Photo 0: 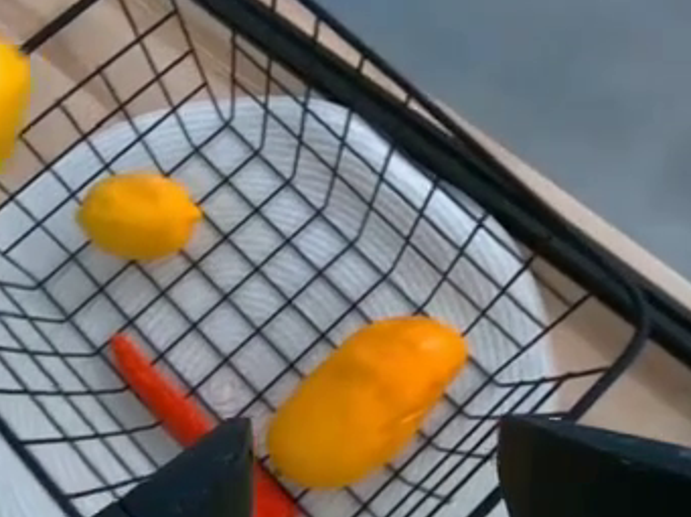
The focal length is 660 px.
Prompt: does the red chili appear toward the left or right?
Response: left

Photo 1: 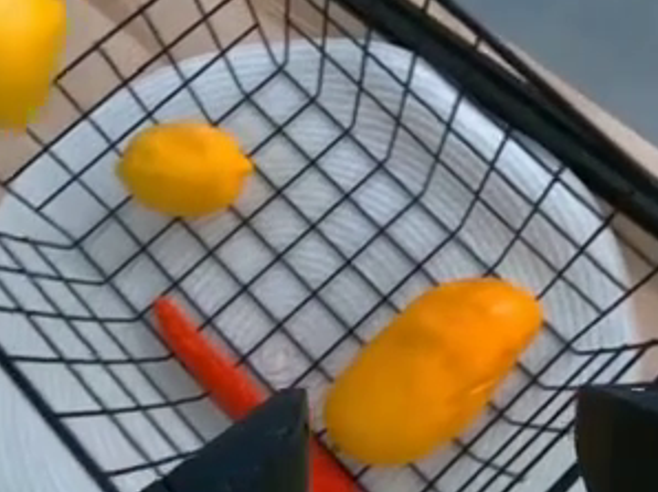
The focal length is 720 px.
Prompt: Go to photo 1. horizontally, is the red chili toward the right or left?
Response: left

